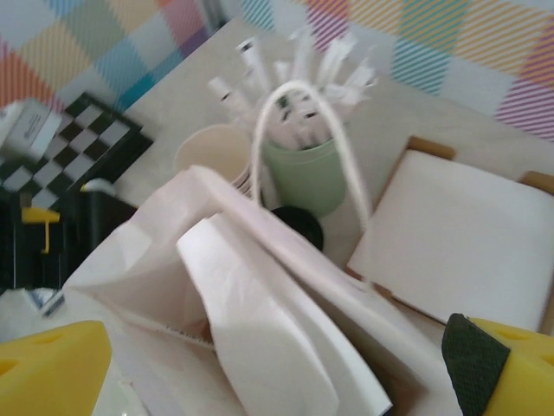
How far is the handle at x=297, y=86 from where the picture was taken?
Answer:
~0.300 m
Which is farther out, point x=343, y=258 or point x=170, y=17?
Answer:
point x=170, y=17
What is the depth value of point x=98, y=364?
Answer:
~0.088 m
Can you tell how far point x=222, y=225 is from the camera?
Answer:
~0.238 m
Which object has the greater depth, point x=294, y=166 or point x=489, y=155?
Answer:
point x=489, y=155
